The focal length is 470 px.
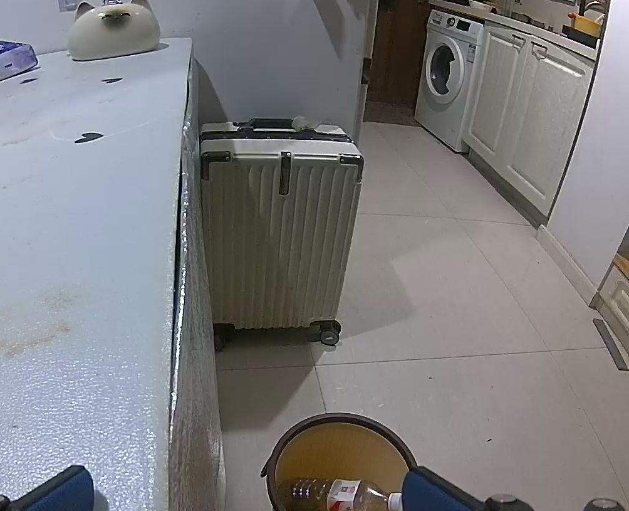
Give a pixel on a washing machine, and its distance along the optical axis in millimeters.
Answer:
[447,71], 2702 millimeters

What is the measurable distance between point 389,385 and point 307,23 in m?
0.917

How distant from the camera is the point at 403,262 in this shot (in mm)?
1661

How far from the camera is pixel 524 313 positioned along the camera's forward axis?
5.021 ft

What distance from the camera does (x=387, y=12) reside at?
292.3cm

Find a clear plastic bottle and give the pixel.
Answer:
[336,494]

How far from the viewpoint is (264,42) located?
101.4cm

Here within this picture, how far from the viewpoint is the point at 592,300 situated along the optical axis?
1.623 metres

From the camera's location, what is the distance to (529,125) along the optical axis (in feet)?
6.656

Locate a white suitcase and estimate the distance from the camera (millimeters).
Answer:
[280, 236], 1052 millimeters

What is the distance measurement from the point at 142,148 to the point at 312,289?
0.813 metres

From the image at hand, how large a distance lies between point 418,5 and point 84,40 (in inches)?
110.57

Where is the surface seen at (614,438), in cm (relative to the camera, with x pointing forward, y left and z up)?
(111.0, -91.7, -46.9)

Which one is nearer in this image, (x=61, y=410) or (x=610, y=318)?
(x=61, y=410)

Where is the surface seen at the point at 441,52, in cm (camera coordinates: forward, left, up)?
(270.1, -82.2, 131.0)

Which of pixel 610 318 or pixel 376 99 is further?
pixel 376 99

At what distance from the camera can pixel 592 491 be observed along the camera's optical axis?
95.8 cm

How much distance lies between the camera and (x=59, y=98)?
539 mm

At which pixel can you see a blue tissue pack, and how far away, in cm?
(7, 59), 68.3 cm

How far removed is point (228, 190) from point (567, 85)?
5.317 feet

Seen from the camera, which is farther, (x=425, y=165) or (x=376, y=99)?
(x=376, y=99)
